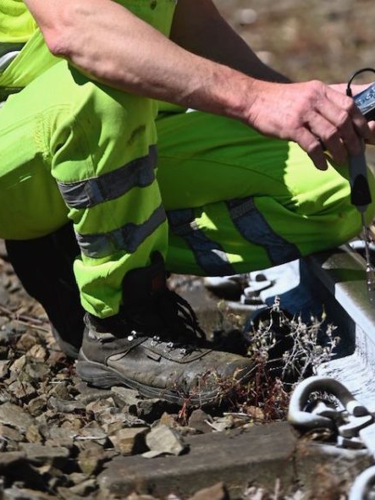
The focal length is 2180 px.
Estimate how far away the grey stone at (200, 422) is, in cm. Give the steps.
Edges: (188, 425), (210, 425)
Real size ≈ 5.8 cm
Apparent size = 210 - 188 = 22 px
Depth = focal length · real size / apparent size = 2180 · 5.8 / 22 = 574.7 cm
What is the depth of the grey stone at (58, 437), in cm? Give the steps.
Edges: (46, 435), (73, 439)
Real size ≈ 6.7 cm
Apparent size = √((73 - 46)² + (439 - 435)²) = 27 px
Depth = focal length · real size / apparent size = 2180 · 6.7 / 27 = 541.0 cm
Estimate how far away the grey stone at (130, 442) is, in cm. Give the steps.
Edges: (111, 440), (145, 440)
Real size ≈ 8.4 cm
Apparent size = 145 - 111 = 34 px
Depth = focal length · real size / apparent size = 2180 · 8.4 / 34 = 538.6 cm
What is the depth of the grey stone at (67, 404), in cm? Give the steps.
Edges: (49, 403), (85, 408)
Real size ≈ 10.2 cm
Apparent size = √((85 - 49)² + (408 - 403)²) = 36 px
Depth = focal length · real size / apparent size = 2180 · 10.2 / 36 = 617.7 cm
